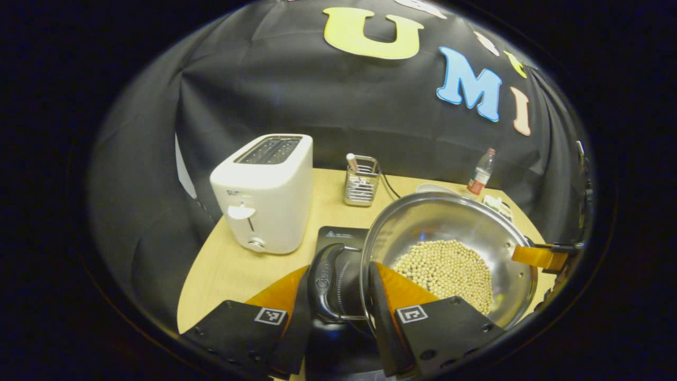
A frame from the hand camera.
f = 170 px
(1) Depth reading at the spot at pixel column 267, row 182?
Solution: approximately 191 millimetres
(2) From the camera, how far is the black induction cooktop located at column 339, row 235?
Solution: approximately 275 millimetres
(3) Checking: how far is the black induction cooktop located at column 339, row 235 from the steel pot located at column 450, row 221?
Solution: approximately 190 millimetres
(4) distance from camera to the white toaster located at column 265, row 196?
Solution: approximately 196 millimetres
